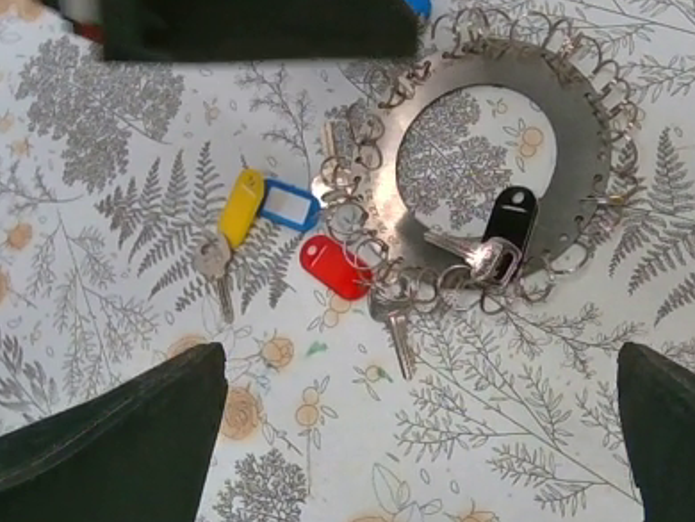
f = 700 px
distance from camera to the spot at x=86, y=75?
507 millimetres
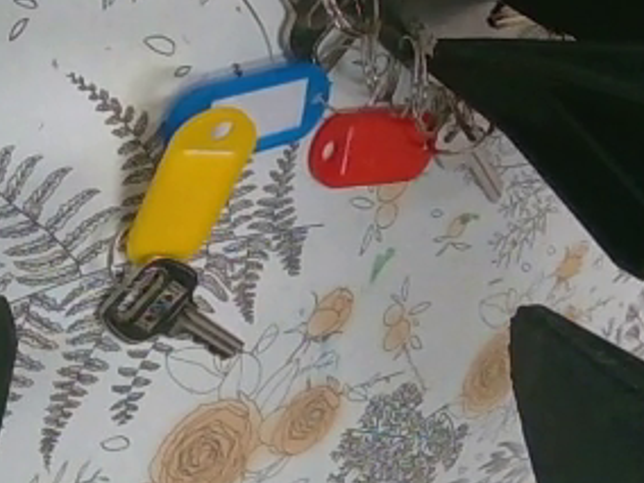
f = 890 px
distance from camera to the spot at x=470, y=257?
319 millimetres
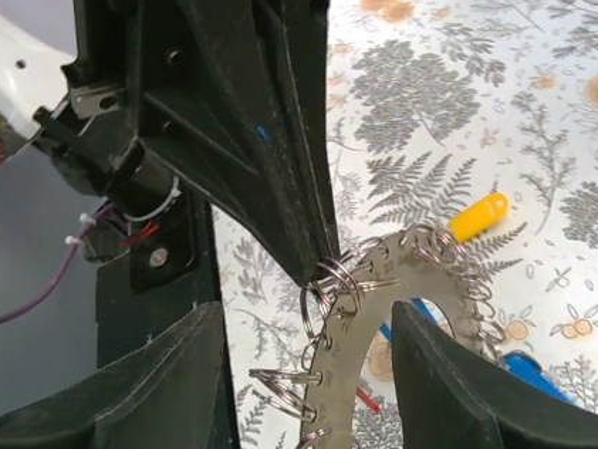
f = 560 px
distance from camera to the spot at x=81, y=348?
499 millimetres
